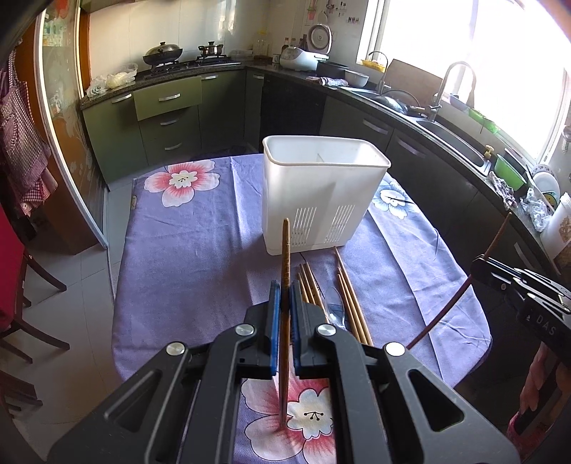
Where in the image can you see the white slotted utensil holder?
(321, 193)

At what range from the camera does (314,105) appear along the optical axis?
3.300 ft

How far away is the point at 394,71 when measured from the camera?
3.174 ft

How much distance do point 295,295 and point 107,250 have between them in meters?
1.45

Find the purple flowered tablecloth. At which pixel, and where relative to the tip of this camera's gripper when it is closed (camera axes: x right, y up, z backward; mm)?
(186, 257), offset (-142, 0, -167)

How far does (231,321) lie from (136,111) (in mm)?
1481

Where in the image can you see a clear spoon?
(334,307)

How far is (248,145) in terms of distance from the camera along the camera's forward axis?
5.974 ft

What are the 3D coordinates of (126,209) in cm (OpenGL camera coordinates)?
(-112.5, 17.3, -127.3)

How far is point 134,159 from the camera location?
134.5 cm

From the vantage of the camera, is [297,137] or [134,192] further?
[134,192]

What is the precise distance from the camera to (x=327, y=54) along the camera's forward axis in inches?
45.95

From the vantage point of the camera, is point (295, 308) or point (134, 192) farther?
point (134, 192)

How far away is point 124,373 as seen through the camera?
17.3cm

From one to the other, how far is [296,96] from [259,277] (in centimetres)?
115.7

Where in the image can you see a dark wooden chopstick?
(286, 246)

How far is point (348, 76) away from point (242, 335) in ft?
4.55

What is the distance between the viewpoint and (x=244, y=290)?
278 millimetres

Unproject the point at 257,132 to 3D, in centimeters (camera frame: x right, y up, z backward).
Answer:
(-20.5, 80.0, -160.6)

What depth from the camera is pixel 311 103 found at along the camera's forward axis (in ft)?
3.34

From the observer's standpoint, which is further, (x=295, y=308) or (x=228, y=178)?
(x=228, y=178)
